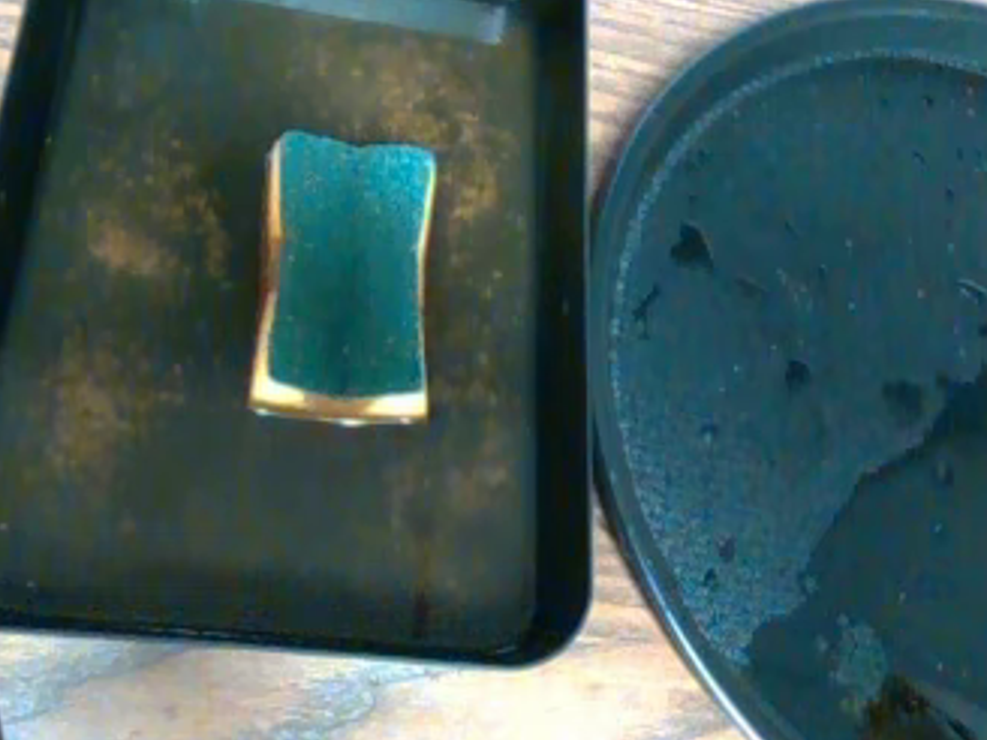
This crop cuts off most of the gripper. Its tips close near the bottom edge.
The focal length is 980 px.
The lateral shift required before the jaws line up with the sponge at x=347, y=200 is 3 cm left.
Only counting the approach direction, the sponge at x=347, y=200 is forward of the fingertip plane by 24 cm.
